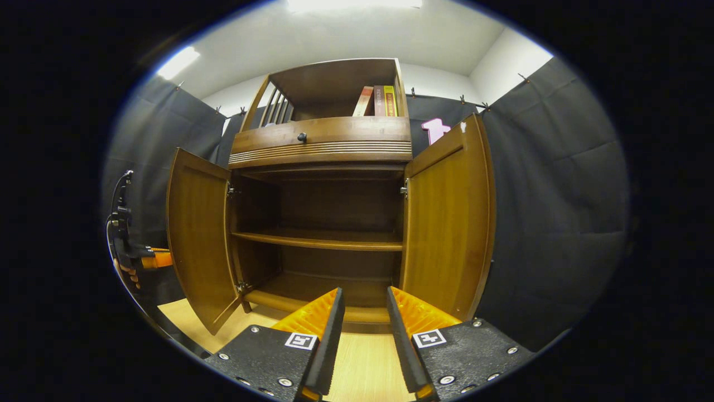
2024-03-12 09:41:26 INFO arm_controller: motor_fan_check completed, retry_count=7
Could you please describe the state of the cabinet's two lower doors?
Both of the lower cabinet doors are swung open.
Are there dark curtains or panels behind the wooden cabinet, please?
Yes, there are.
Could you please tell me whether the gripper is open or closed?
It is open.
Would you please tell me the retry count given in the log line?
The retry count is 7.
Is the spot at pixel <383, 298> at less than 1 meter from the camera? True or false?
True
